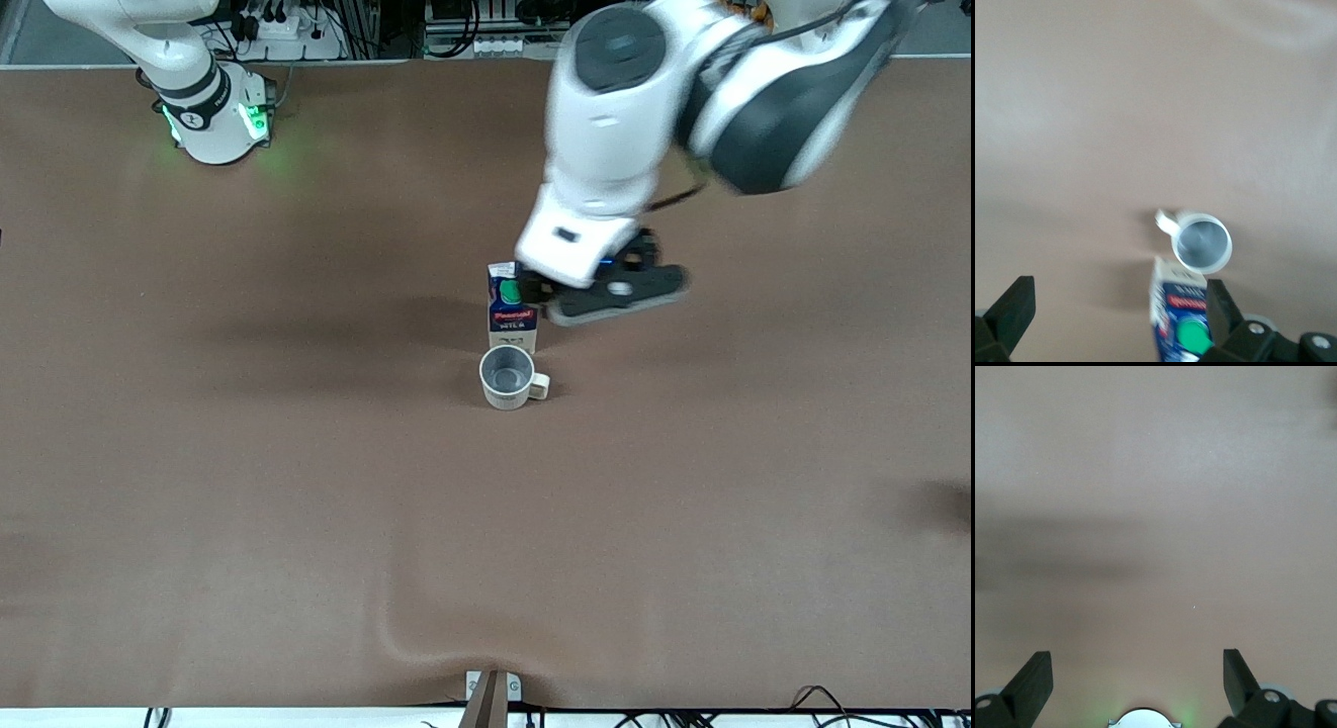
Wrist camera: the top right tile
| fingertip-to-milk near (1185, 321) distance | 23.4 cm |
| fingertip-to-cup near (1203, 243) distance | 37.1 cm |
